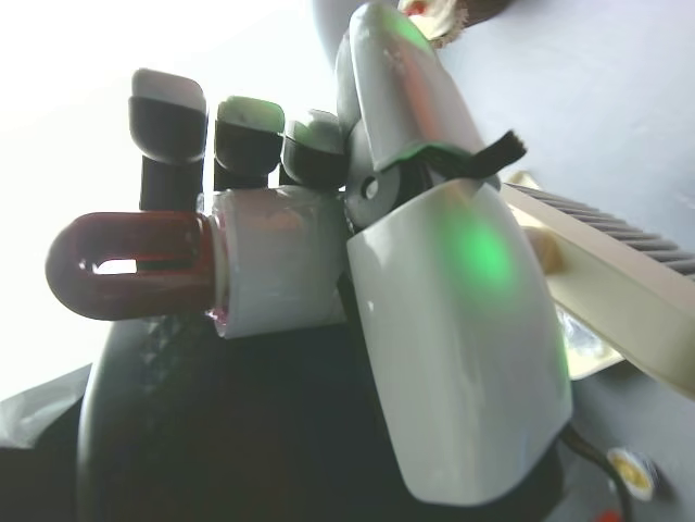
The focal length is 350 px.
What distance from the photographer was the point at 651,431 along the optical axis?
273 millimetres

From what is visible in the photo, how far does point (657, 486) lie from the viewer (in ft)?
0.937

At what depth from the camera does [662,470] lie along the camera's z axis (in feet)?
0.898

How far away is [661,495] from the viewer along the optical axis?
28.4 cm

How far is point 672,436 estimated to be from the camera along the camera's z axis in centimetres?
25.5

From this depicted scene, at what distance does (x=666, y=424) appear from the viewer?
10.17 inches

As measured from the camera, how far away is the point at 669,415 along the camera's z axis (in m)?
0.254
